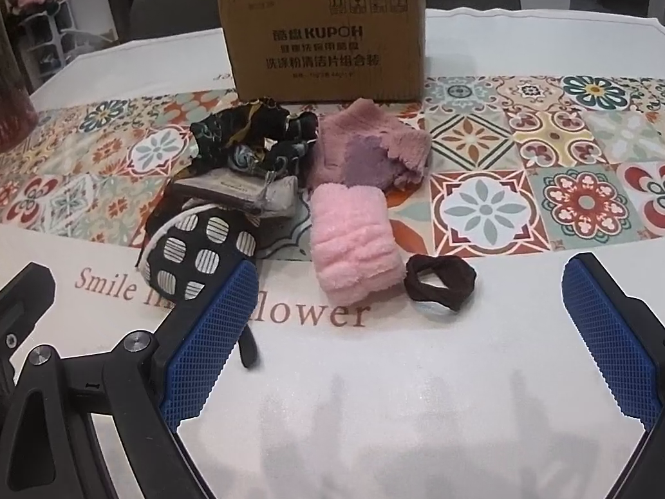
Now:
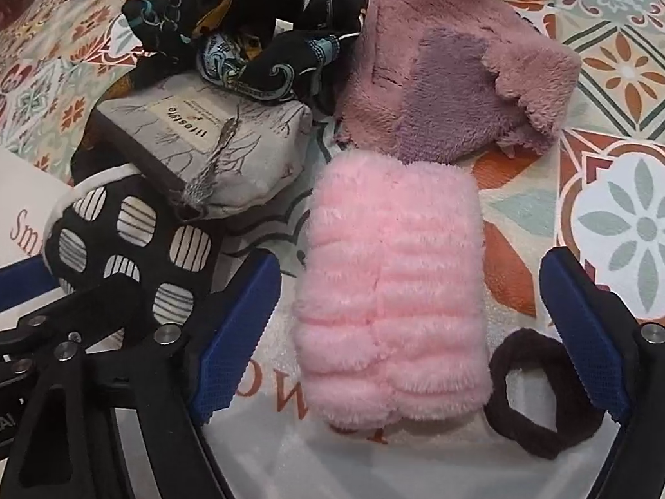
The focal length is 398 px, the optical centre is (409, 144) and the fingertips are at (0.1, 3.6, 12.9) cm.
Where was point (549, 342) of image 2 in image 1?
[432, 258]
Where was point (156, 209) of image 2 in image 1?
[229, 222]
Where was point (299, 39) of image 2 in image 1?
[287, 144]
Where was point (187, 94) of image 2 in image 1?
[226, 177]
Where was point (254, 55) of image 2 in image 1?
[264, 154]
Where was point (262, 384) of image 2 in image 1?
[290, 314]
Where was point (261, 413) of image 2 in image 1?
[293, 327]
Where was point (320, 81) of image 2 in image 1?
[299, 166]
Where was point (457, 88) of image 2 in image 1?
[369, 162]
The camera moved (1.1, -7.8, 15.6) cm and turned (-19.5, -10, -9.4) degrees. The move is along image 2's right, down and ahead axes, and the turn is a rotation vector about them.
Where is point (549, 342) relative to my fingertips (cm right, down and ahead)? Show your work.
Same point in image 1: (432, 258)
Lens distortion: too large to triangulate
Estimated depth: about 12.1 cm
Right of the camera: about 4.9 cm
Down from the camera: about 6.9 cm
From the fingertips = (right, down, depth) - fingertips = (4.9, 6.9, 12.1) - (0.1, 3.6, 12.9) = (4.8, 3.3, -0.8) cm
Between the fingers? no
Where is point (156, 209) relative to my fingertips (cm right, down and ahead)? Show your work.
Same point in image 1: (229, 222)
Lens distortion: too large to triangulate
Estimated depth: about 12.3 cm
Right of the camera: about -9.3 cm
Down from the camera: about 2.4 cm
From the fingertips = (right, down, depth) - fingertips = (-9.3, 2.4, 12.3) - (0.1, 3.6, 12.9) = (-9.4, -1.2, -0.6) cm
Between the fingers? no
